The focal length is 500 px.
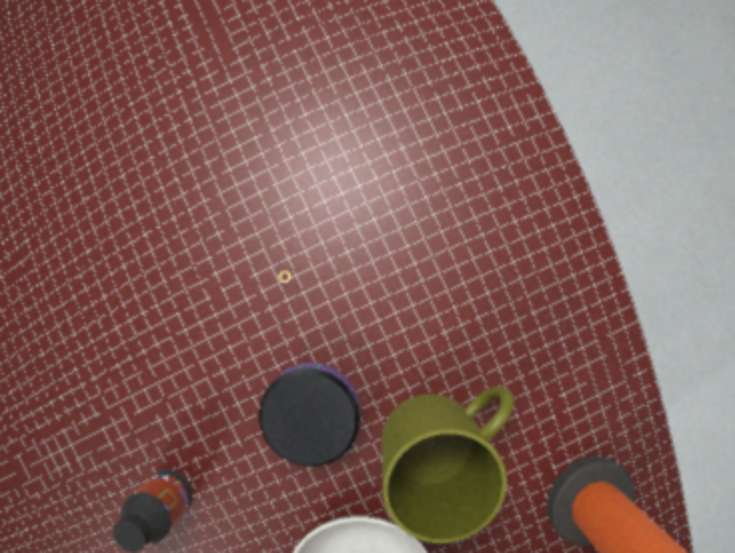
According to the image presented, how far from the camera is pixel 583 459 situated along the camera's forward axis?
16.40 inches

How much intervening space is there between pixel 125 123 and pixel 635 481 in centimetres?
61.3

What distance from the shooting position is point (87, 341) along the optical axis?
16.92 inches

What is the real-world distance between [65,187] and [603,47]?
1241 mm

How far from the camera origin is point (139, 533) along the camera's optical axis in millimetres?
327

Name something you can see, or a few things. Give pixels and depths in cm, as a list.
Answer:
- mug (443, 467): 41.8 cm
- can (309, 415): 39.0 cm
- bottle (153, 509): 35.2 cm

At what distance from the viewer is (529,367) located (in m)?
0.42

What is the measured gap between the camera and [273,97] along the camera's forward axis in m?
0.43

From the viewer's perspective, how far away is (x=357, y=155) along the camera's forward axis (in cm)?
42.9

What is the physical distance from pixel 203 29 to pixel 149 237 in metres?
0.21

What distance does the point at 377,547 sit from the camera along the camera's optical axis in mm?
418

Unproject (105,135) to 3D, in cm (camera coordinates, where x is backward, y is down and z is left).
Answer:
(-43.3, -14.6, 25.3)

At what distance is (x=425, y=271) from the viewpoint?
426mm

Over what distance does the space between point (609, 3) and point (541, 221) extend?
110.7 centimetres

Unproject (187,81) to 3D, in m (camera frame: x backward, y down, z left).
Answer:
(-0.433, -0.190, 0.168)
